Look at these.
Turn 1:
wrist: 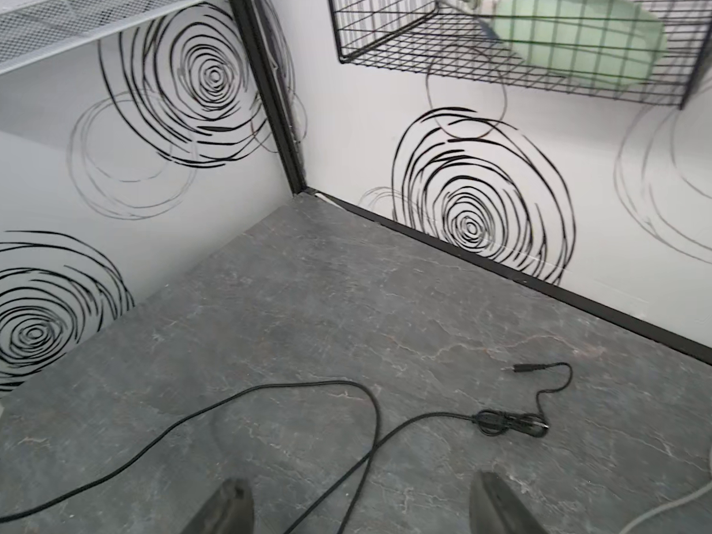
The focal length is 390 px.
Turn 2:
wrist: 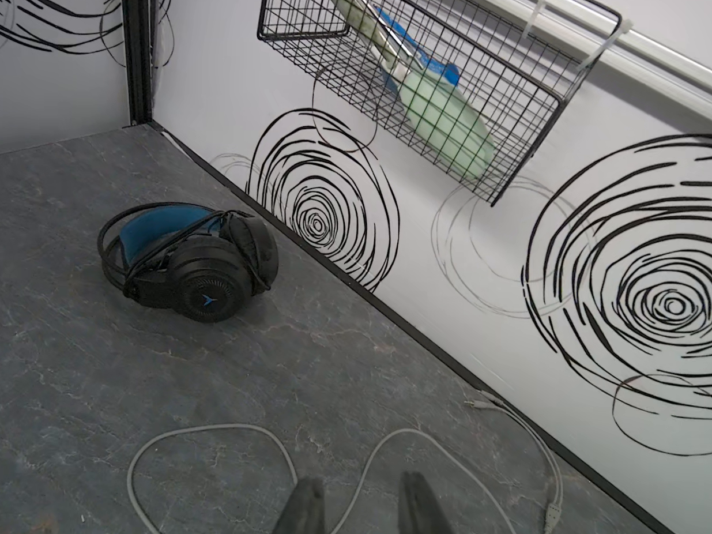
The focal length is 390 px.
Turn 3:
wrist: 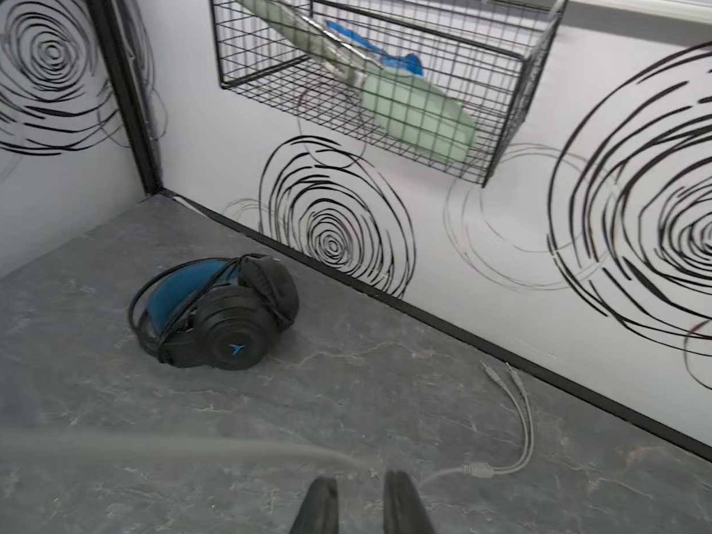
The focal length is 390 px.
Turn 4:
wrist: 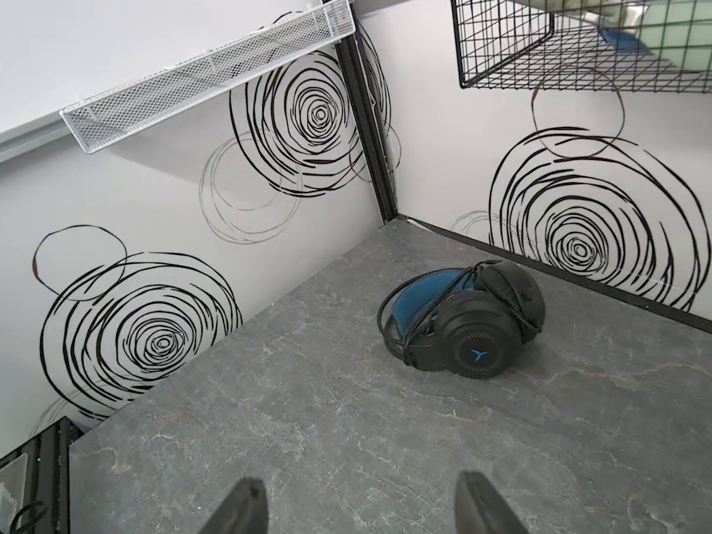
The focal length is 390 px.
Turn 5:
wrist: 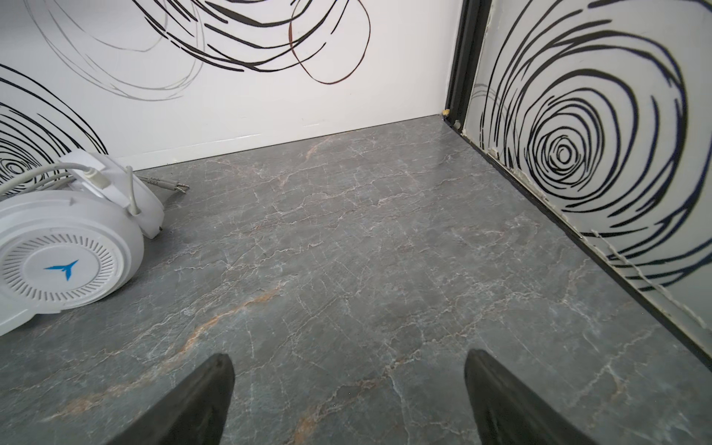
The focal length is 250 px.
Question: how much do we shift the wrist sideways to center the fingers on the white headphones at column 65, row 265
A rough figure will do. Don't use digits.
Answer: Left two hundred twenty millimetres.

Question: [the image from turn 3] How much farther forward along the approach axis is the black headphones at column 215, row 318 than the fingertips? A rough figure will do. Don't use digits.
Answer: Three hundred seventeen millimetres.

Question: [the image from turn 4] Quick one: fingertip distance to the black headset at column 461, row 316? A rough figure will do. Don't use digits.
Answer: Three hundred sixty-six millimetres.

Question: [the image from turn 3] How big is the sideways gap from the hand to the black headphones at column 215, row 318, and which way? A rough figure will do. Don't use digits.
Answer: Left one hundred sixty-three millimetres.

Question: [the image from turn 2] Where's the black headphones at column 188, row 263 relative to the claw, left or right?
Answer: Left.

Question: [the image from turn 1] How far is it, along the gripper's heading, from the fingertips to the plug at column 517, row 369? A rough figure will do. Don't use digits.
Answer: Two hundred eighty-one millimetres.

